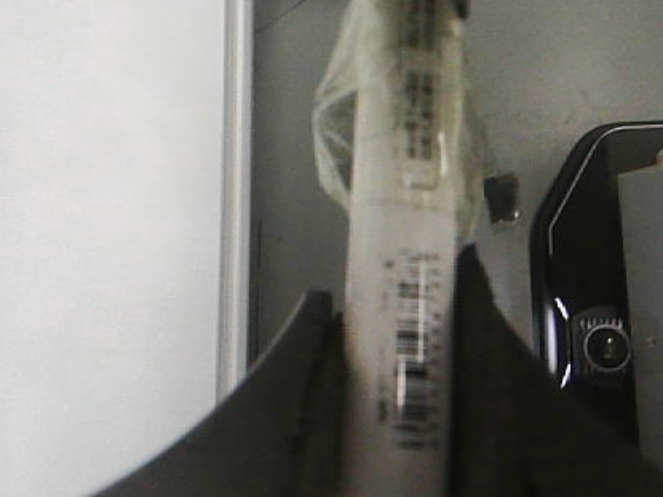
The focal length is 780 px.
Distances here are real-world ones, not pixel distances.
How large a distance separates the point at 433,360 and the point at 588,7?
1094mm

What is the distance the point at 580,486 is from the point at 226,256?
342 mm

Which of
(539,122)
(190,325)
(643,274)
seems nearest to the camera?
(190,325)

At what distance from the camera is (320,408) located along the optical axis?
9.3 cm

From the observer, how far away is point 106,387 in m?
0.355

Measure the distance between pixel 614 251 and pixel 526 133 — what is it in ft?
0.843

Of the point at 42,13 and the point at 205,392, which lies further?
the point at 205,392

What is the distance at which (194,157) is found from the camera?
1.286ft

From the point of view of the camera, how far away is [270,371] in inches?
3.94

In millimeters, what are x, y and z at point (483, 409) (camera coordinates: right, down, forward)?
(18, 19, 94)

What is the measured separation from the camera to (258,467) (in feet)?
0.247

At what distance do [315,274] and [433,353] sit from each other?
988mm

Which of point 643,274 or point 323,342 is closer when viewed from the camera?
point 323,342

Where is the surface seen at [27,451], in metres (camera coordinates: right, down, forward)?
(-0.117, 0.078, 0.329)

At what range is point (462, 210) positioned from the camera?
0.113 meters

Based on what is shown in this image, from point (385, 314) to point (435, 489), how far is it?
0.076 ft

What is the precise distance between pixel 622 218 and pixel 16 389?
0.685 m

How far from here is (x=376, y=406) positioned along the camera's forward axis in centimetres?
10.6

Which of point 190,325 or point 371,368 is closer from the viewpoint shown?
point 371,368

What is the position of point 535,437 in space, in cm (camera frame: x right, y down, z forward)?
(2.1, 1.9, 8.1)

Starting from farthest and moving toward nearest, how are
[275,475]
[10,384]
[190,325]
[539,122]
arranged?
1. [539,122]
2. [190,325]
3. [10,384]
4. [275,475]

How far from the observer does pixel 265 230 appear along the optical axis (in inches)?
43.76

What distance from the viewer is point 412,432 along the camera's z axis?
0.343ft
